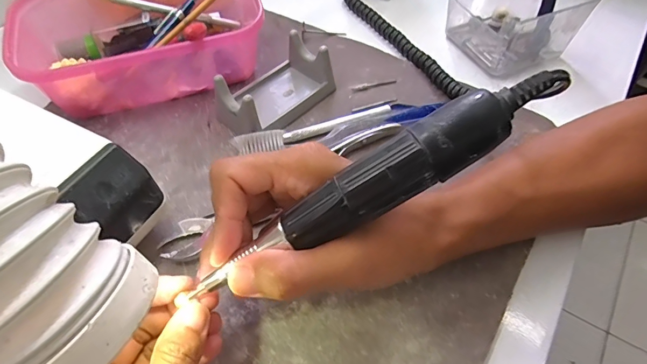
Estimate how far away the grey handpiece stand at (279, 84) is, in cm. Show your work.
Edge pixels: (218, 120), (329, 53)
Real size across the view ≈ 10.8 cm
Size in the image = √((329 - 218)² + (120 - 53)²) = 130 px
Focal length ≈ 400 px
Depth = focal length · real size / size in the image = 400 · 10.8 / 130 = 33.2 cm
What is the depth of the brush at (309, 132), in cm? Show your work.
Edge pixels: (231, 144), (391, 111)
Real size across the view ≈ 13.1 cm
Size in the image = √((391 - 231)² + (144 - 111)²) = 163 px
Depth = focal length · real size / size in the image = 400 · 13.1 / 163 = 32.1 cm
